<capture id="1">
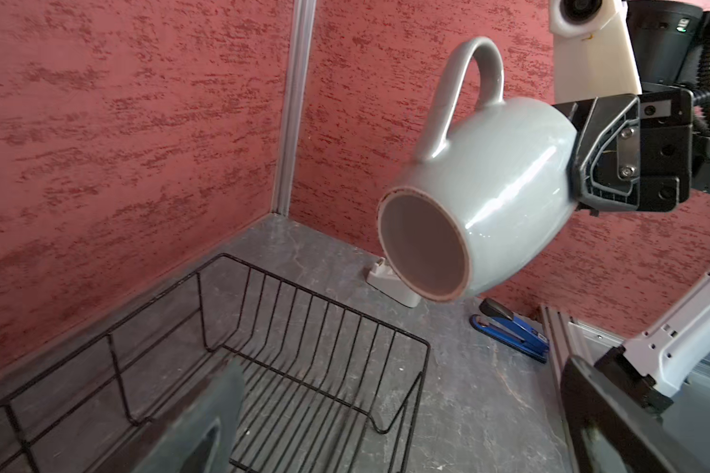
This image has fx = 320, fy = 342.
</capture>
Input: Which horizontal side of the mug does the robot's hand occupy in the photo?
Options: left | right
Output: left
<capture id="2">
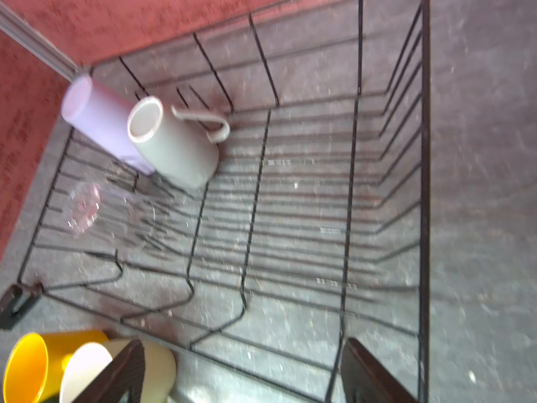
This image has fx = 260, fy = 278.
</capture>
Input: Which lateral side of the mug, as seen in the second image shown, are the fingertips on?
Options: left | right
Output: right
